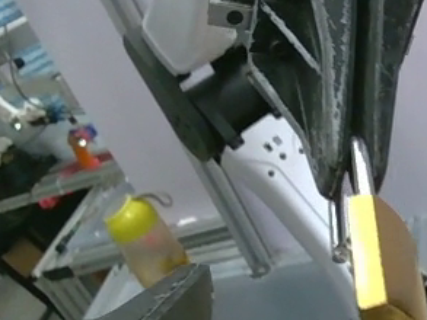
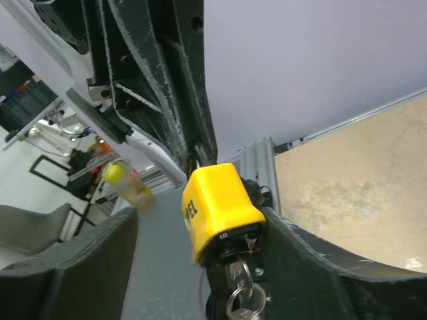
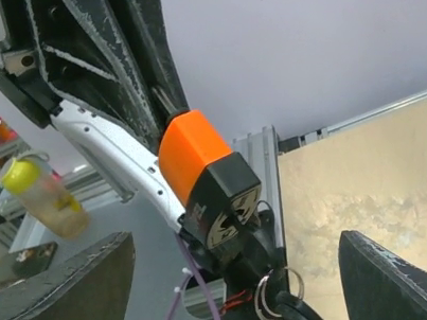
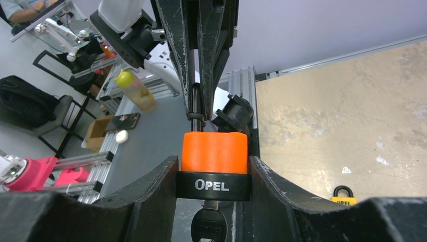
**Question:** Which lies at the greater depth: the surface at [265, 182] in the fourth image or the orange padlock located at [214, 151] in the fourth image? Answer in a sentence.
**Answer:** The orange padlock located at [214, 151] in the fourth image is the farther one.

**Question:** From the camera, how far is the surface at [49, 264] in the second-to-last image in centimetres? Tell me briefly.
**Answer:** Somewhere near 84.6 cm.

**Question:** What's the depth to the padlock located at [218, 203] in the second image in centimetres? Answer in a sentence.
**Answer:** The padlock located at [218, 203] in the second image sits about 12.3 cm away.

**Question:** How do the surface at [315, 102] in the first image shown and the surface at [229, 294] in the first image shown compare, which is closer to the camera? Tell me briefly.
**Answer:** the surface at [315, 102] in the first image shown

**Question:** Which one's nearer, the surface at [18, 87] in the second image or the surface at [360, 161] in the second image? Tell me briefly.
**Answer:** Should be the surface at [360, 161] in the second image.

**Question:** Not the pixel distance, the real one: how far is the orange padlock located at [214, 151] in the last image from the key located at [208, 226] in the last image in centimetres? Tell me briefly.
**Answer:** Around 4.4 cm.

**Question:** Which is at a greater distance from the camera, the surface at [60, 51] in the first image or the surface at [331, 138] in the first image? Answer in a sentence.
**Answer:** The surface at [60, 51] in the first image is farther.

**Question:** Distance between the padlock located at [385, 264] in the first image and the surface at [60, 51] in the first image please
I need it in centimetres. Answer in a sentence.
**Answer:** The distance is about 97.5 cm.

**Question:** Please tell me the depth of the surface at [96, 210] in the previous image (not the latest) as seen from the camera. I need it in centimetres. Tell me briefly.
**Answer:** Somewhere near 90.9 cm.

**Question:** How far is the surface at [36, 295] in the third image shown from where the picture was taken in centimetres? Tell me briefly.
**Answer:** Roughly 8.9 cm from the viewpoint.

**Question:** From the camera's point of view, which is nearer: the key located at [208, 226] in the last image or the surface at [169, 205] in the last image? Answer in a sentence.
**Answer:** The nearer one is the surface at [169, 205] in the last image.

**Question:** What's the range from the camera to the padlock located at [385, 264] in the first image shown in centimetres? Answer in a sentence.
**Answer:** It's 13.7 cm away.

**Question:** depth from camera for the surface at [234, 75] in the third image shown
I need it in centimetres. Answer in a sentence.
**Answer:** I'd say 75.5 cm.

